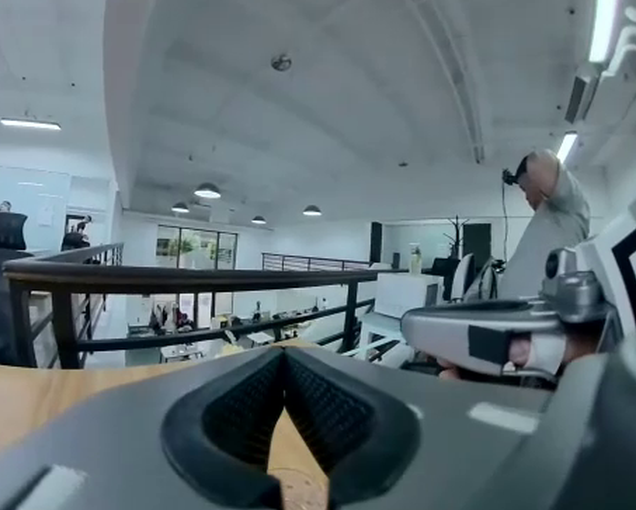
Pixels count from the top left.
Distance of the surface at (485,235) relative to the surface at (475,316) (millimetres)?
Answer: About 6853 mm apart.
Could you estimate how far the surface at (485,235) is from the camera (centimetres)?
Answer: 521 cm or so.
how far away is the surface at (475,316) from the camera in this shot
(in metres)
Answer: I'd say 0.11 m.
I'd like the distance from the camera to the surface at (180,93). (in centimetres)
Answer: The surface at (180,93) sits about 249 cm away.
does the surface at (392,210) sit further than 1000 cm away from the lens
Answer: no
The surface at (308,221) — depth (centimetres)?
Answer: Roughly 692 cm from the viewpoint.
